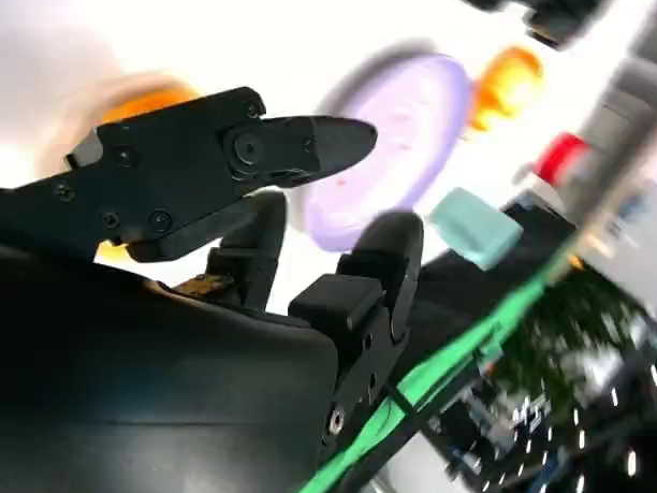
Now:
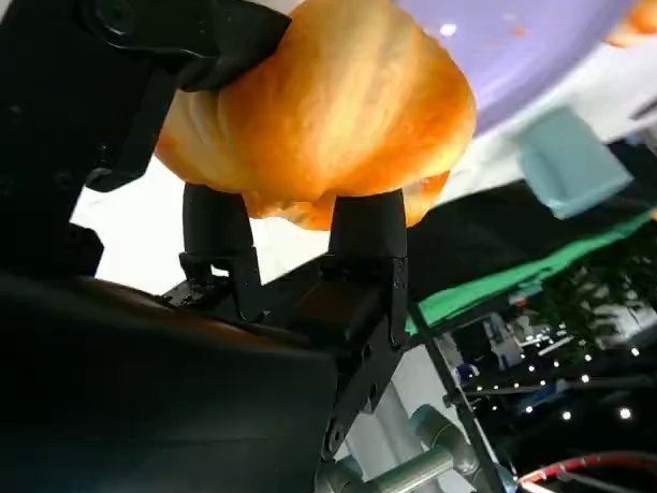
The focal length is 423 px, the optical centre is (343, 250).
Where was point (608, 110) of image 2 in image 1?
[491, 184]
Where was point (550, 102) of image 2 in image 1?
[446, 186]
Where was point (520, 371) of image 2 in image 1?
[518, 454]
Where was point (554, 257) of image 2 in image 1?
[499, 311]
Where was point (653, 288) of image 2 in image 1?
[603, 330]
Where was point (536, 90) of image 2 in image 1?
[431, 178]
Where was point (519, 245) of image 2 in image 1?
[466, 310]
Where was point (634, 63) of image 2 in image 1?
[493, 149]
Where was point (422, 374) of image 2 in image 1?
[422, 472]
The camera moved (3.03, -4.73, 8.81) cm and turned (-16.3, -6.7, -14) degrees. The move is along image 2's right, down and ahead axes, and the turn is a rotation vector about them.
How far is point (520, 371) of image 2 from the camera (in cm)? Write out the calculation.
Same point in image 1: (518, 454)
Lens distortion: small
Corrected for the turn = (518, 454) rotated by (16.3, 6.7, 14) degrees = (518, 366)
Shift in y = 366 − 371 = -5 px, too small to triangulate
Depth by eye ≈ 524.0 cm
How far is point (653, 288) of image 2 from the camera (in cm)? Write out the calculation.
Same point in image 1: (603, 330)
Lens distortion: small
Corrected for the turn = (603, 330) rotated by (16.3, 6.7, 14) degrees = (651, 281)
Shift in y = 281 − 288 = -7 px, too small to triangulate
Depth by eye ≈ 357.5 cm
